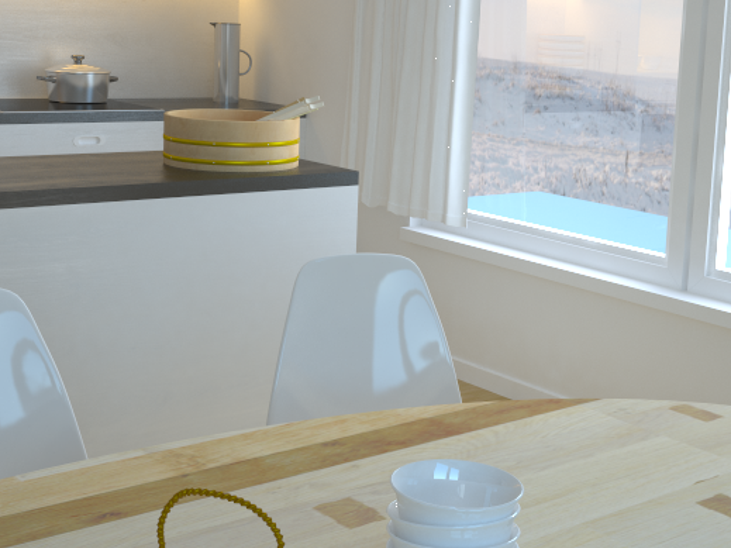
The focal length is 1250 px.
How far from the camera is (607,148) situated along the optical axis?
423 cm

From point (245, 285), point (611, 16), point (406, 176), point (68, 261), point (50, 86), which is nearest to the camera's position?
point (68, 261)

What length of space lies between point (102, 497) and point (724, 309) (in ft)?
8.10

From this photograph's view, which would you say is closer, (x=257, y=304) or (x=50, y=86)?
(x=257, y=304)

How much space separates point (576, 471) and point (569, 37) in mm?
2715

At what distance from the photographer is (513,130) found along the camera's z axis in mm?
4608

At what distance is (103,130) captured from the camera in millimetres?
4991

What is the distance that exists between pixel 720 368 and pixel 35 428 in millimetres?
2291

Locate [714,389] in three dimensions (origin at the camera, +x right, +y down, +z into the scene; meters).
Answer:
(1.10, 0.36, 3.85)

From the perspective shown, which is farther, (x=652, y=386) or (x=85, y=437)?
(x=652, y=386)

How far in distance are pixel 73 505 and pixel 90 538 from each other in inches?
4.6

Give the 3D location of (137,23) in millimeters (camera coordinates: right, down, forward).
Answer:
(-1008, -1116, 5618)

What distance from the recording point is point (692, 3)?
3.83m

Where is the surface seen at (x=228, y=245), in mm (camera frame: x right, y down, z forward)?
(-353, -75, 3314)

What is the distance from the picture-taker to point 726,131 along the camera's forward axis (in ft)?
12.5

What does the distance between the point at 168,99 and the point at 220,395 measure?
2.62 meters

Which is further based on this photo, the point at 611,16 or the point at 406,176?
the point at 406,176

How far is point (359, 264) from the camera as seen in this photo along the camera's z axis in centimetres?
261

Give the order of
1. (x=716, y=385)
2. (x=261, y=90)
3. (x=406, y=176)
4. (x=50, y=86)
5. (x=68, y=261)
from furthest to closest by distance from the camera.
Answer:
1. (x=261, y=90)
2. (x=50, y=86)
3. (x=406, y=176)
4. (x=716, y=385)
5. (x=68, y=261)

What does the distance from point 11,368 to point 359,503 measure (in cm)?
79

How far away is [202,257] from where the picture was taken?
327 centimetres

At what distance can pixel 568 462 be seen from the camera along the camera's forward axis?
1929mm

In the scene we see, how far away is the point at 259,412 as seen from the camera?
3475 millimetres
